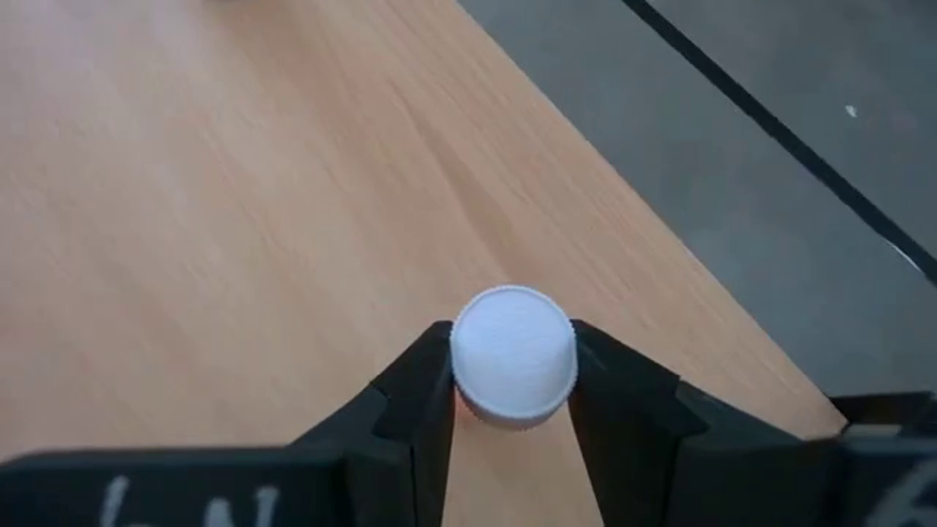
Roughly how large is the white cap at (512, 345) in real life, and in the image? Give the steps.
Actual size ≈ 2.7 cm
Endpoints: (508, 285), (518, 428)
Size in the image = sqrt((518 - 508)^2 + (428 - 285)^2) = 143 px
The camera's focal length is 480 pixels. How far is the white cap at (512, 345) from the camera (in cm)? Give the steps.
Distance = focal length * actual size / size in the image = 480 * 2.7 / 143 = 9.1 cm
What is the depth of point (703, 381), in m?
0.157
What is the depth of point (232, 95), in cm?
17.5
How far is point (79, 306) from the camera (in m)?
0.144
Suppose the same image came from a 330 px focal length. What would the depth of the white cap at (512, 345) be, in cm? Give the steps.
Distance = focal length * actual size / size in the image = 330 * 2.7 / 143 = 6.2 cm
